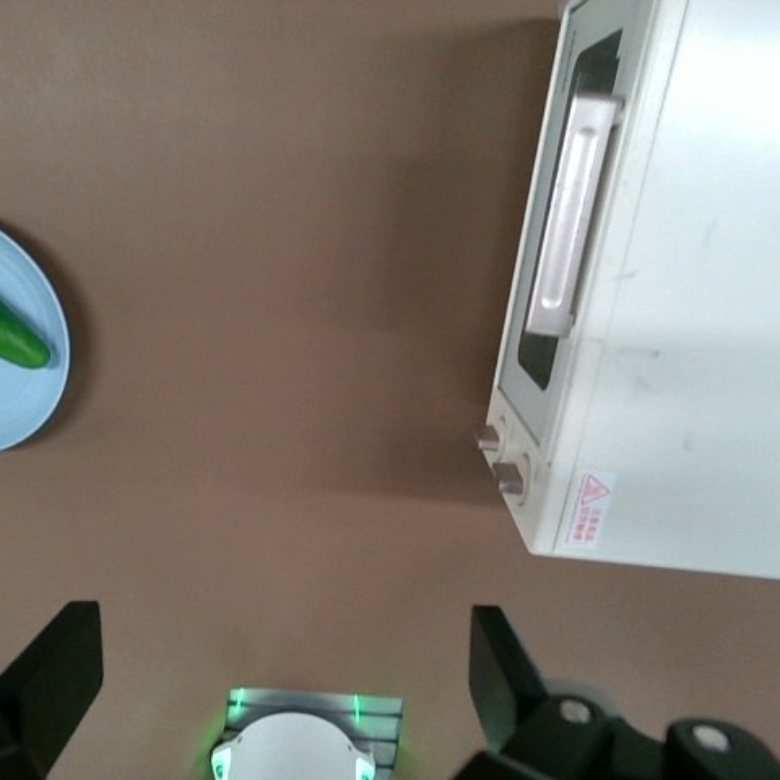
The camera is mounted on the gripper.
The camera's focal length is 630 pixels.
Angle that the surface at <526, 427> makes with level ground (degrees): 86°
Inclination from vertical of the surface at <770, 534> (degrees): 89°
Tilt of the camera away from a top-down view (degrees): 19°
